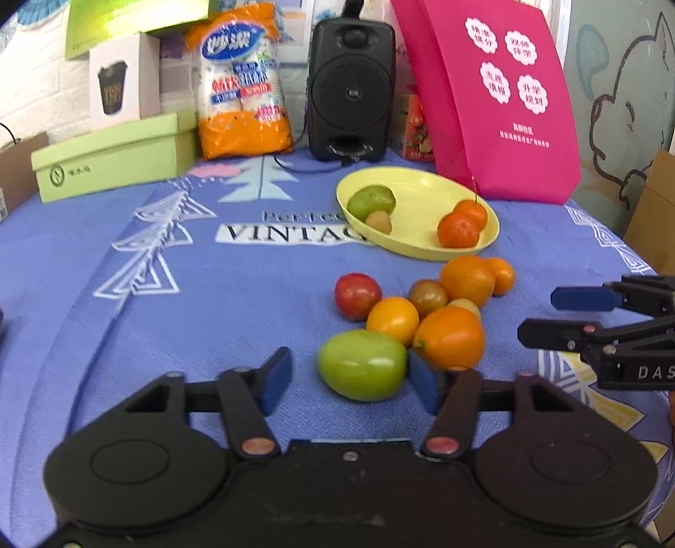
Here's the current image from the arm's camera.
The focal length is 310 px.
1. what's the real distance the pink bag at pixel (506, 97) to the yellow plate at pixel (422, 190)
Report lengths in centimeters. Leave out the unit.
23.1
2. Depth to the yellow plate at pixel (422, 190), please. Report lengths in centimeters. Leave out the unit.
39.9
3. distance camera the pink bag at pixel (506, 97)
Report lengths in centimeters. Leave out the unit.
39.5
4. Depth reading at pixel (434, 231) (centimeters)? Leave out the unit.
31.9
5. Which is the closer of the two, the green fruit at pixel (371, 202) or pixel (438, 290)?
pixel (438, 290)
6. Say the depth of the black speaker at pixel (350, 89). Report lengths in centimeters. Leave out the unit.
39.6
